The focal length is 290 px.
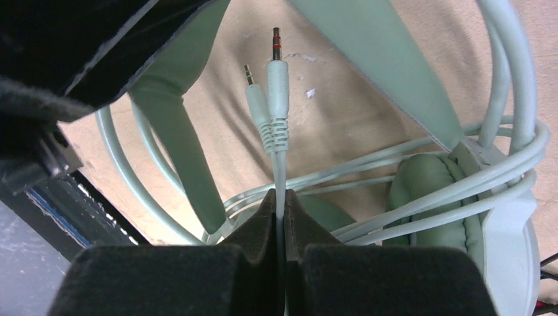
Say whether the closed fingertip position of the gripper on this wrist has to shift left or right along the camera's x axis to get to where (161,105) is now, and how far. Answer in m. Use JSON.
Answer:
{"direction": "left", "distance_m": 0.050}

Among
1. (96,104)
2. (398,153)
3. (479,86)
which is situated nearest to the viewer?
(96,104)

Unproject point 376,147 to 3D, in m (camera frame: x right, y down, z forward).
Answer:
(0.062, -0.010, 0.193)

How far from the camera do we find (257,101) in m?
0.124

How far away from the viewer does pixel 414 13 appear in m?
0.151

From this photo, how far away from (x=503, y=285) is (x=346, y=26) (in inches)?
4.46

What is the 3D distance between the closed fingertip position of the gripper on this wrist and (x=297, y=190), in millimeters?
68

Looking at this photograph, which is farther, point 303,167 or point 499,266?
point 303,167

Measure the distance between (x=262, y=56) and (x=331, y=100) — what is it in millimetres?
51

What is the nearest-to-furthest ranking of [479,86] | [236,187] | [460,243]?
[460,243] < [479,86] < [236,187]

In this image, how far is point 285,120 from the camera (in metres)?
0.115

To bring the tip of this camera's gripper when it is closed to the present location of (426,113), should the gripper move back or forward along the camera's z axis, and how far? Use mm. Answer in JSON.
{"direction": "back", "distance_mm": 50}

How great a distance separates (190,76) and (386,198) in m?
0.158

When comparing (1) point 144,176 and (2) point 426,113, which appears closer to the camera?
(2) point 426,113

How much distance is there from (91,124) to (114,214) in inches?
3.96

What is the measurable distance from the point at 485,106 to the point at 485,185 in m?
0.089

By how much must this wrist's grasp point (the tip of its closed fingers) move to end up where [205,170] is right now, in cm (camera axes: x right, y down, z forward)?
(-3.9, -1.1, -0.3)

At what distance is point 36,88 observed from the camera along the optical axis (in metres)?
0.067

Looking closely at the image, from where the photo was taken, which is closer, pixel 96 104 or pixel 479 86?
pixel 96 104

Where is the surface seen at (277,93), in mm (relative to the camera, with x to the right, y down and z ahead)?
(-3, -27, 110)

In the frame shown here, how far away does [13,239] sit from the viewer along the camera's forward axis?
0.342 meters

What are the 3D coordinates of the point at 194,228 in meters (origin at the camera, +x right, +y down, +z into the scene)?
(-0.086, 0.062, 0.272)

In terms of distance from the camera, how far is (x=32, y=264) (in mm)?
364

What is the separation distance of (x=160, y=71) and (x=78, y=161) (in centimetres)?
4.6

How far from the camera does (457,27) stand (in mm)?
150

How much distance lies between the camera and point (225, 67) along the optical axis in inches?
7.39

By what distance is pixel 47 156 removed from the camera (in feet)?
0.266
